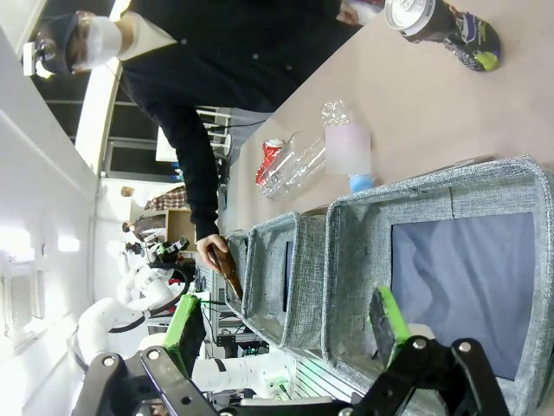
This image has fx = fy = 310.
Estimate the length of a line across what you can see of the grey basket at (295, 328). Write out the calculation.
True size ≈ 22.3 cm
Edges: (281, 347), (287, 214)
Size in the image = √((287 - 281)² + (347 - 214)²) = 133 px
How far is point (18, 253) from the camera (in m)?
2.19
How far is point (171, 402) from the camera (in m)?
0.08
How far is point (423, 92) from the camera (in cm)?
35.5
